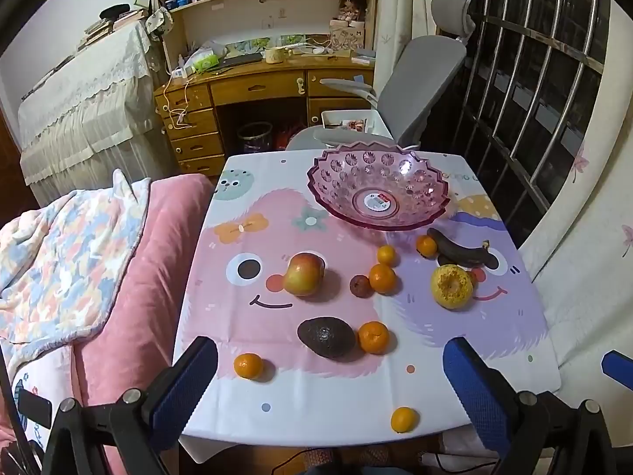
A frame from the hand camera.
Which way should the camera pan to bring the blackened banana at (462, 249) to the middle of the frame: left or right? right
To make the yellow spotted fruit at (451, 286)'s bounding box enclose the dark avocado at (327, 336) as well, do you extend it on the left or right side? left
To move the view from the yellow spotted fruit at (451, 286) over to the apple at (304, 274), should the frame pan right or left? left
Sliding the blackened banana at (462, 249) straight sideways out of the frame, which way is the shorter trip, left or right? right
